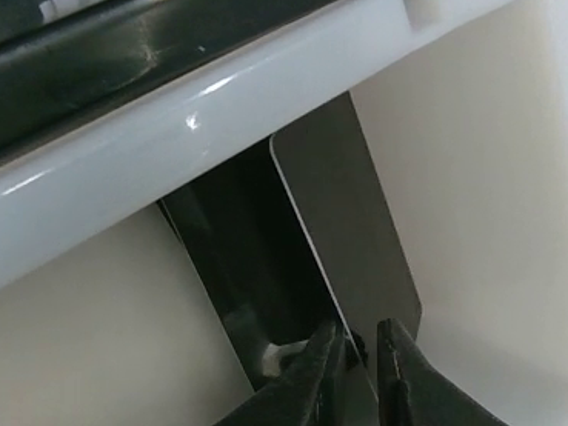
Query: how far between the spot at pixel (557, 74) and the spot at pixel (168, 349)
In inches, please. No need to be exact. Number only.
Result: 5
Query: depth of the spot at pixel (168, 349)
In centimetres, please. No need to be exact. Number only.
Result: 16
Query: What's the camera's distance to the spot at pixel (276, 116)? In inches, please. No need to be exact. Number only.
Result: 3
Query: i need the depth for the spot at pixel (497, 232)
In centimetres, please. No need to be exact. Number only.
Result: 13
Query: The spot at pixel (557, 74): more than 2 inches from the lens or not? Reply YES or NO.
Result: YES
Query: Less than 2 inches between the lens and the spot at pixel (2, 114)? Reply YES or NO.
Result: NO
